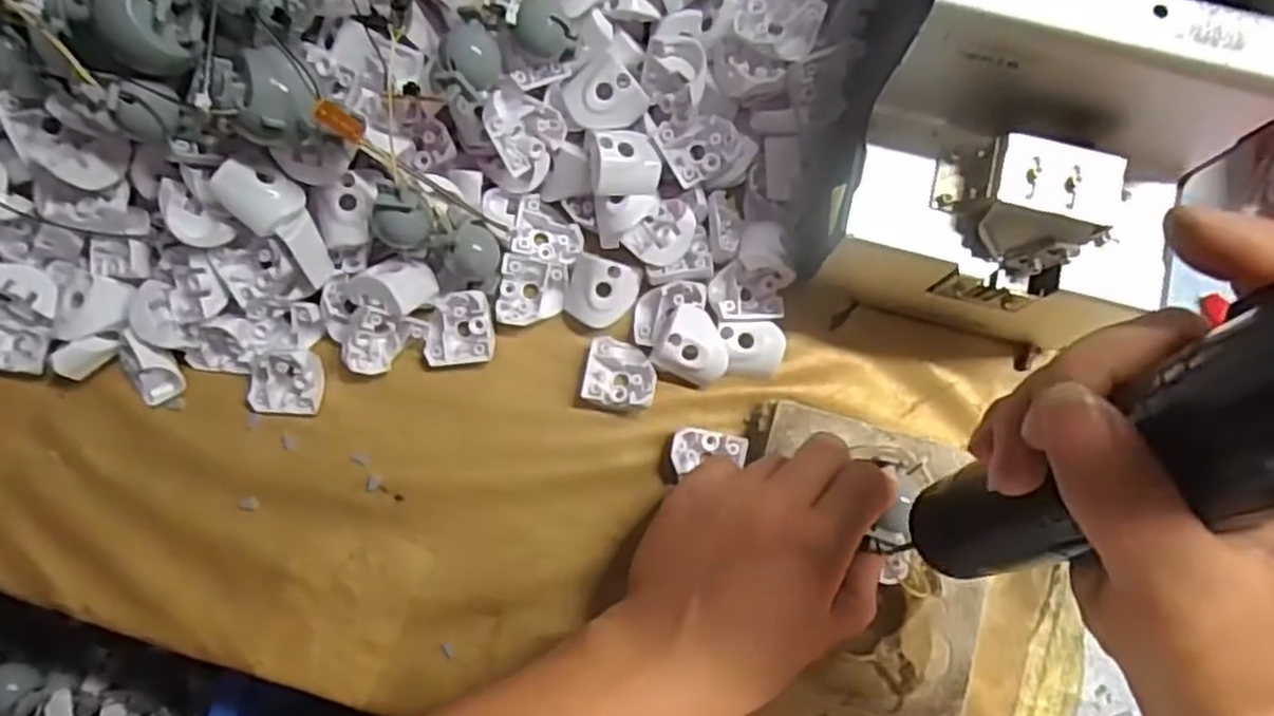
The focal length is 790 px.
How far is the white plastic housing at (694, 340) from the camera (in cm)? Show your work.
Opposite edges: (655, 337), (727, 367)
Actual size: about 3.5 cm
Size in the image = sqrt((727 - 655)^2 + (367 - 337)^2) = 78 px
Distance = focal length * actual size / size in the image = 790 * 3.5 / 78 = 35.4 cm
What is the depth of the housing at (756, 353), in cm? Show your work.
Opposite edges: (721, 337), (785, 338)
Actual size: about 3.0 cm
Size in the image = sqrt((785 - 721)^2 + (338 - 337)^2) = 64 px
Distance = focal length * actual size / size in the image = 790 * 3.0 / 64 = 37.0 cm
